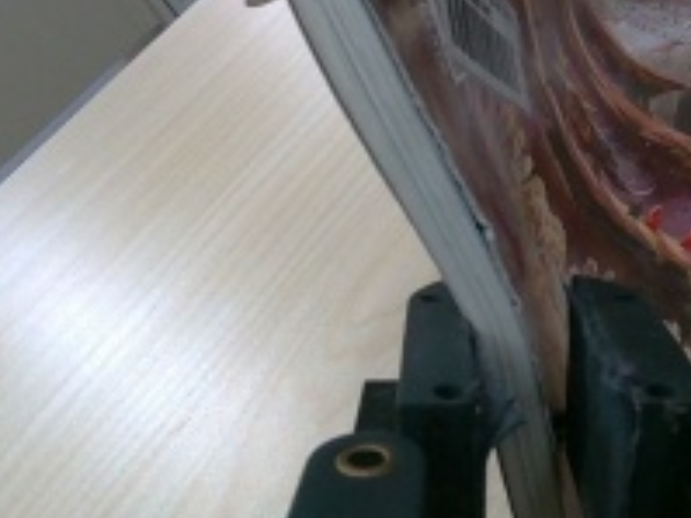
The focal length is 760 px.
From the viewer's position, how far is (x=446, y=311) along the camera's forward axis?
90mm

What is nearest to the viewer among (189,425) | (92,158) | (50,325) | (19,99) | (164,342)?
(189,425)

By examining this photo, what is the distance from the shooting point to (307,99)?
0.353m

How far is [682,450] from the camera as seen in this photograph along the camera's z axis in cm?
6.7

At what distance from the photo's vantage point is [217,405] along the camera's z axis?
0.243 metres

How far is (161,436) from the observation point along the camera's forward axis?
0.816ft

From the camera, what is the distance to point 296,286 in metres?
0.262

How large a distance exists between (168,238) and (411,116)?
270mm

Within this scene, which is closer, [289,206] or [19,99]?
[289,206]

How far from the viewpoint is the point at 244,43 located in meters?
0.440

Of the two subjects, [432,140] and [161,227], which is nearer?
[432,140]

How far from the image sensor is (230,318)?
0.271 m

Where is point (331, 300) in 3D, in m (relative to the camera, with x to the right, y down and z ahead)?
(-0.004, 0.014, 0.247)

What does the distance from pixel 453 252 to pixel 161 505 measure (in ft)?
0.579

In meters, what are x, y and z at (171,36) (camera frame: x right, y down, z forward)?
(-0.109, -0.143, 0.514)

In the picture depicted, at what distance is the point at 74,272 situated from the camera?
14.12 inches

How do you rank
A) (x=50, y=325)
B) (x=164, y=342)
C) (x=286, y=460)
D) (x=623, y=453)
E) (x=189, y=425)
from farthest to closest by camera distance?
(x=50, y=325)
(x=164, y=342)
(x=189, y=425)
(x=286, y=460)
(x=623, y=453)

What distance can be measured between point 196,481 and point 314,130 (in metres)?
0.161

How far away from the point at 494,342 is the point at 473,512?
1.9 cm

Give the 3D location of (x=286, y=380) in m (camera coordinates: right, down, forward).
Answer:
(-0.017, 0.037, 0.234)

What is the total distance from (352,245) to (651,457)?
0.645 ft

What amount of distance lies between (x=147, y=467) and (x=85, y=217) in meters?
0.186

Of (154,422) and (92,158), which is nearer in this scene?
(154,422)
